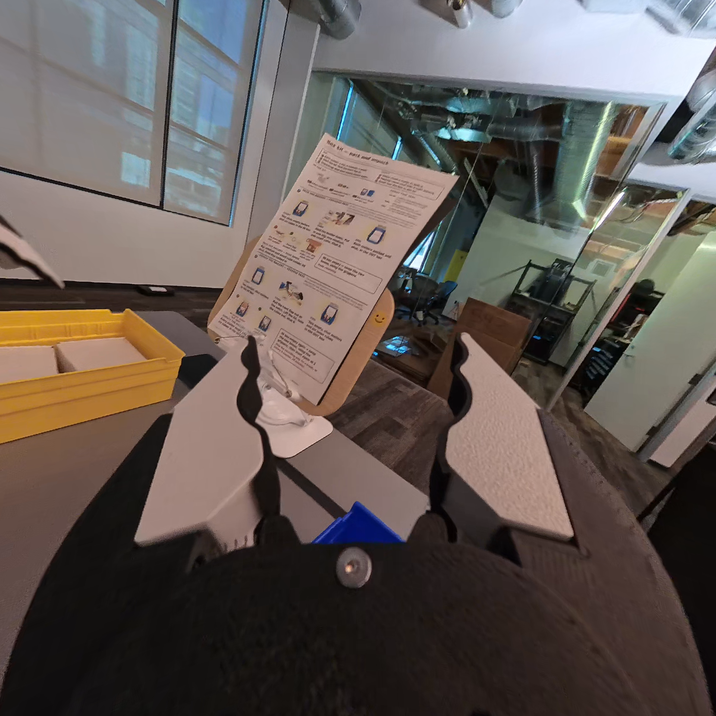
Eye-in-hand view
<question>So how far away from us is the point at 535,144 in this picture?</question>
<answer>378.2 centimeters.</answer>
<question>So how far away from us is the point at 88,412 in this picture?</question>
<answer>46.4 centimeters.</answer>
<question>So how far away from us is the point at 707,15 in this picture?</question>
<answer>153.8 centimeters.</answer>
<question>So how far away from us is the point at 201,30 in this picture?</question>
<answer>244.5 centimeters.</answer>
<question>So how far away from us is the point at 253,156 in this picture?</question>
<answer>317.4 centimeters.</answer>
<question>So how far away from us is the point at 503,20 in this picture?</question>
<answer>210.6 centimeters.</answer>
